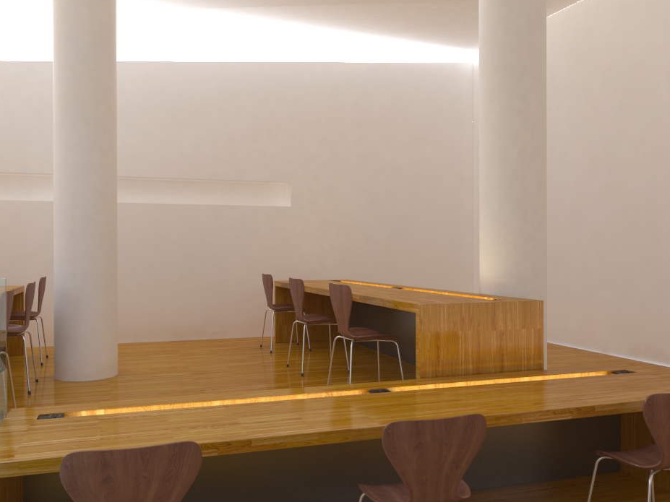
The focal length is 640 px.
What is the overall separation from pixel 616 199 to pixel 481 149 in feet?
6.22

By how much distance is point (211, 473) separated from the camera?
114 inches

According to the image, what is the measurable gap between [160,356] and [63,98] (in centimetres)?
225

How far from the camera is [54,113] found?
448 cm

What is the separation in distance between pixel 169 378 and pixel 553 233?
385 cm

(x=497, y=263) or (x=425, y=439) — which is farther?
(x=497, y=263)

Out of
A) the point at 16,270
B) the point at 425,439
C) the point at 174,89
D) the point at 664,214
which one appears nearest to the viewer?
the point at 425,439

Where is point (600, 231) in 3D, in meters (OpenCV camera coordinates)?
(2.32, -0.17, 5.61)

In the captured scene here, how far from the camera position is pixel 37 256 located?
6046mm

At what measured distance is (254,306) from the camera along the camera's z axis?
6.72 m

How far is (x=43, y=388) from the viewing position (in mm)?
4147

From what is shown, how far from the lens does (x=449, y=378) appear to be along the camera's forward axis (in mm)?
3289

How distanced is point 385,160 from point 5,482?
559cm

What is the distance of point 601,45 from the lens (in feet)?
18.4

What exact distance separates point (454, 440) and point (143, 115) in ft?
17.1

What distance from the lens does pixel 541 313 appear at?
3.54m

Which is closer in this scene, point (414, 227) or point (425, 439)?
point (425, 439)

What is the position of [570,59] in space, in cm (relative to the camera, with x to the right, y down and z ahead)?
(219, -178, 598)

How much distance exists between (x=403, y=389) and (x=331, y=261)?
3971 millimetres

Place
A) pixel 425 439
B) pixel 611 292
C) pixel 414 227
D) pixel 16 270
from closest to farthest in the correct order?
pixel 425 439
pixel 611 292
pixel 16 270
pixel 414 227

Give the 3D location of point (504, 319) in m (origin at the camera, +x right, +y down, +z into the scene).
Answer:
(0.92, 0.37, 3.47)

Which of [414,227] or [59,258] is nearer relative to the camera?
[59,258]

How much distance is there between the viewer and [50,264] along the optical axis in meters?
6.08
